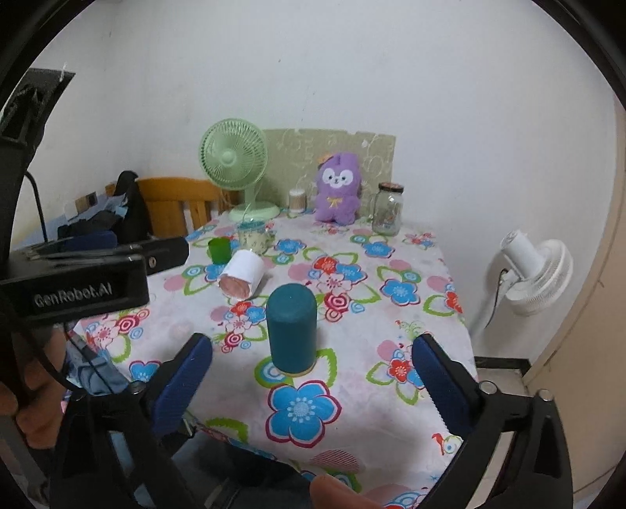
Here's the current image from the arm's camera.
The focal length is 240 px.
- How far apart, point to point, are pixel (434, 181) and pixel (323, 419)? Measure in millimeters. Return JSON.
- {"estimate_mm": 733}
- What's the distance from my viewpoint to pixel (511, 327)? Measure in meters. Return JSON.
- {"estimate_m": 0.832}
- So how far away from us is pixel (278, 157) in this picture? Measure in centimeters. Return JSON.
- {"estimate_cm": 77.2}
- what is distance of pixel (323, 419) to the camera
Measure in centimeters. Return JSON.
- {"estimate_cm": 23.2}
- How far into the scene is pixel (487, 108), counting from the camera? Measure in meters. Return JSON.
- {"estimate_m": 0.486}
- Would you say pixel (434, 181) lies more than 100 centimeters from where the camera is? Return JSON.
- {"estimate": false}
